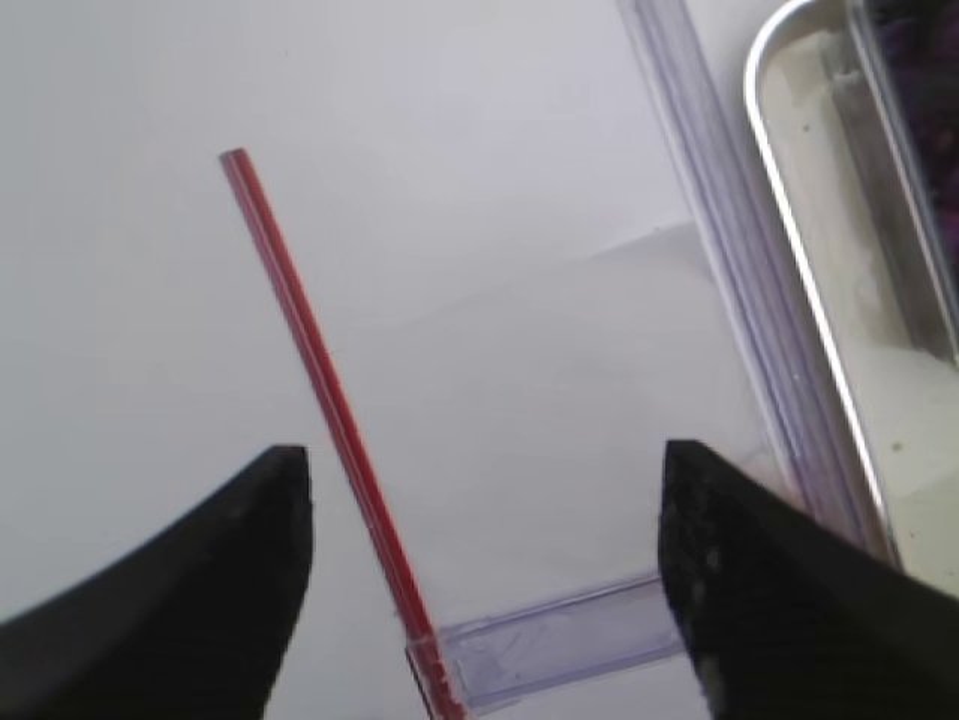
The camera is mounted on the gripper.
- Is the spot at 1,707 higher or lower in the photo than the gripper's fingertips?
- lower
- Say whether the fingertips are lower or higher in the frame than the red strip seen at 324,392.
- lower
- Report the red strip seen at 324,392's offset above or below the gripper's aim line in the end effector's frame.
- 6.4 centimetres down
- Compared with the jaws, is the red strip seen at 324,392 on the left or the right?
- left
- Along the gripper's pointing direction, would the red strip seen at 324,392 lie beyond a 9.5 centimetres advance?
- yep
